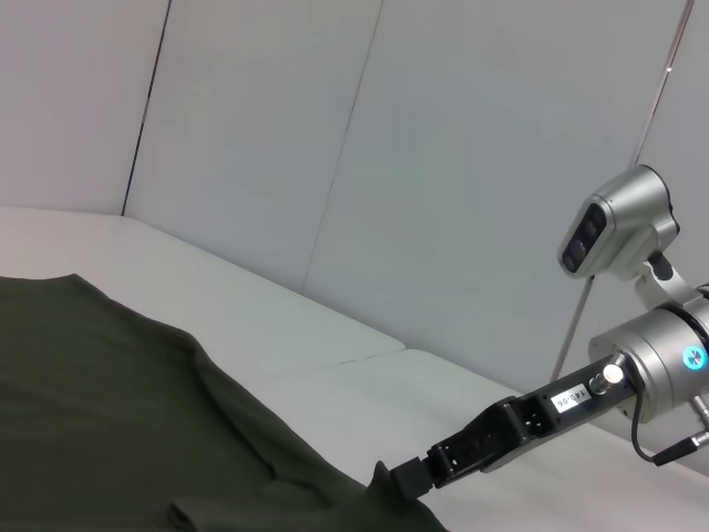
Is the spot at pixel (x=185, y=142) or the wall seen at (x=443, y=166) the nearer one? Answer in a sentence. Answer: In the comparison between the spot at pixel (x=185, y=142) and the wall seen at (x=443, y=166), the closer to the camera is the wall seen at (x=443, y=166).
In three-dimensional space, how far apart are the spot at pixel (x=334, y=26) and the wall seen at (x=443, y=166)? Answer in a sentence. Answer: From the spot at pixel (x=334, y=26) to the wall seen at (x=443, y=166) it is 0.278 m.
depth from camera for the spot at pixel (x=334, y=26)
Answer in a sentence. Answer: From the viewpoint of this photo, the spot at pixel (x=334, y=26) is 0.990 m away.
Distance of the spot at pixel (x=645, y=116) from the lens? Answer in a sentence. Answer: The camera depth at the spot at pixel (x=645, y=116) is 0.771 m.
Less than 1.3 m between the lens and the spot at pixel (x=181, y=296)? Answer: Yes.
1 m — is the spot at pixel (x=691, y=144) closer than that to the camera? Answer: Yes.
